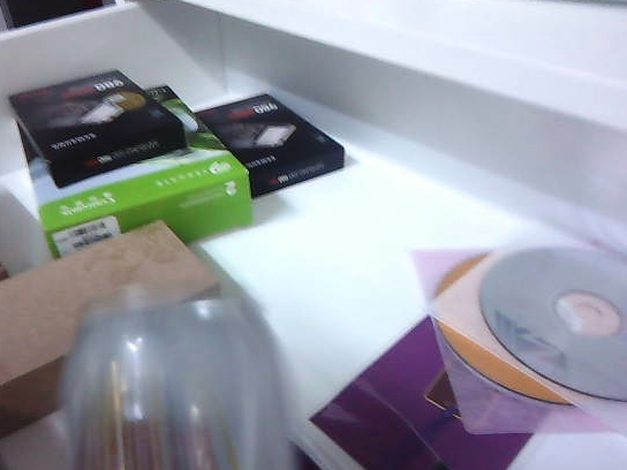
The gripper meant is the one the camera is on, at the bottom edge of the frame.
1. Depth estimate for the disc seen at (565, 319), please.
approx. 11.5 in
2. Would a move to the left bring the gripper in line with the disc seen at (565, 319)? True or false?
false
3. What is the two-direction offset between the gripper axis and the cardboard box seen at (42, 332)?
4.5 in left / 3.9 in down
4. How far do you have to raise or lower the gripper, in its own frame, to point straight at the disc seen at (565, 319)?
3.9 in down
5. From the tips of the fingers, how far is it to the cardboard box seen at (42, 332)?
approx. 8.5 in
